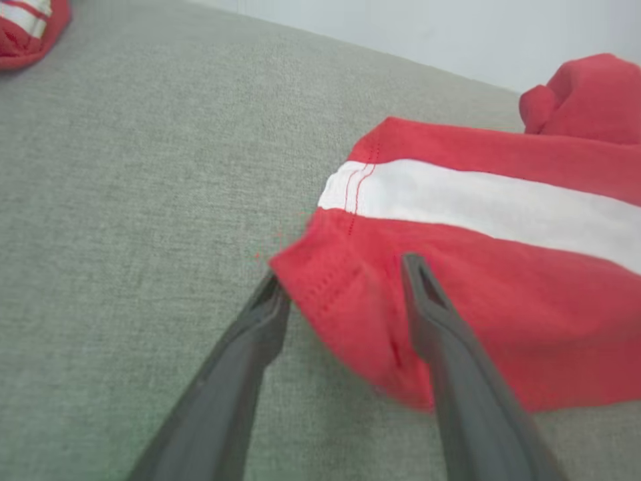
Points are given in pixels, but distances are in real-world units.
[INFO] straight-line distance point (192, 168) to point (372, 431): 14 centimetres.
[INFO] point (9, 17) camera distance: 18 centimetres.
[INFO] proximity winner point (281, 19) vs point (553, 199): Point (553, 199).
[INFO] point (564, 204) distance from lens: 15 centimetres.
